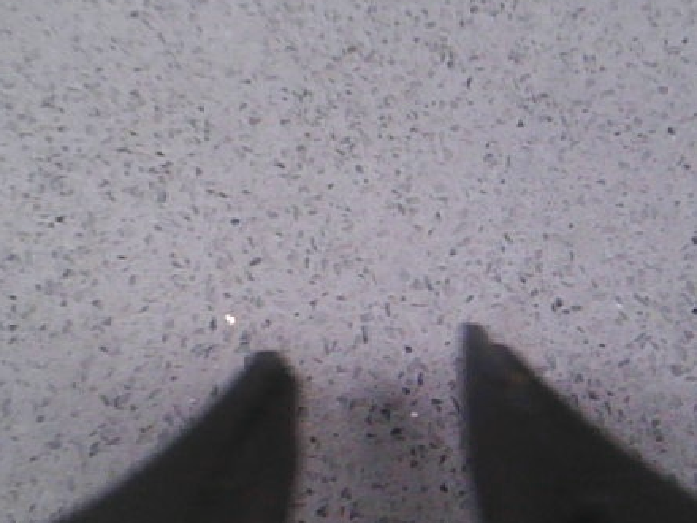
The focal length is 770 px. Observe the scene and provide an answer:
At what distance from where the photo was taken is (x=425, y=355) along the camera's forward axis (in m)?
0.189

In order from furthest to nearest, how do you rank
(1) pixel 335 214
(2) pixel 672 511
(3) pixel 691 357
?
(1) pixel 335 214, (3) pixel 691 357, (2) pixel 672 511

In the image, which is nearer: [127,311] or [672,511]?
[672,511]

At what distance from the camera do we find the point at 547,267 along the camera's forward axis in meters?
0.195

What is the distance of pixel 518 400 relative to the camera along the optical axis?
0.100 meters

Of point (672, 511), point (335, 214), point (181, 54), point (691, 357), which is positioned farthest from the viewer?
point (181, 54)

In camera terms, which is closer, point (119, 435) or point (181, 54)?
point (119, 435)

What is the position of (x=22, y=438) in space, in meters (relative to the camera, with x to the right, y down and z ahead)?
(-0.077, 0.042, 0.192)

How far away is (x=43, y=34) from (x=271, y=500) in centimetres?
18.6

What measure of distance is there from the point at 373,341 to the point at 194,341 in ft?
0.147

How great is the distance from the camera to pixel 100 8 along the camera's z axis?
241 millimetres

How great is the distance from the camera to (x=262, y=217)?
208 mm

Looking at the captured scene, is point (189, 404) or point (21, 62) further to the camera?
point (21, 62)

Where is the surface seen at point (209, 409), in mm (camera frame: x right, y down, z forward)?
(-17, 19, 100)

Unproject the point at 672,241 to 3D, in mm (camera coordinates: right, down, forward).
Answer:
(82, -5, 195)

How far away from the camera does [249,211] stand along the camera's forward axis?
209mm

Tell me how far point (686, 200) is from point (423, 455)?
0.095 meters

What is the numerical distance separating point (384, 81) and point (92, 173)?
0.085 m

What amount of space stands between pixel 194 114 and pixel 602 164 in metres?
0.115

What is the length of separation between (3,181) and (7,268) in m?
0.027

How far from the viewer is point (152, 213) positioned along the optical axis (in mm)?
211

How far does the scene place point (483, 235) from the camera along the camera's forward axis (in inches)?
7.86

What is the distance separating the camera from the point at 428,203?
20.5 centimetres
